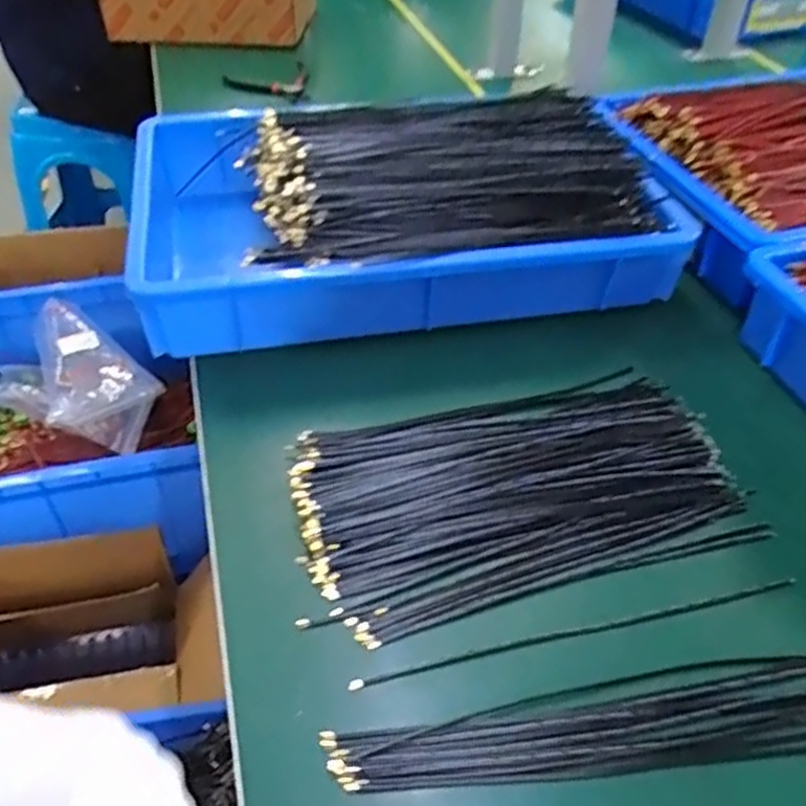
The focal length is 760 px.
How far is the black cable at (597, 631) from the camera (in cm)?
42.5
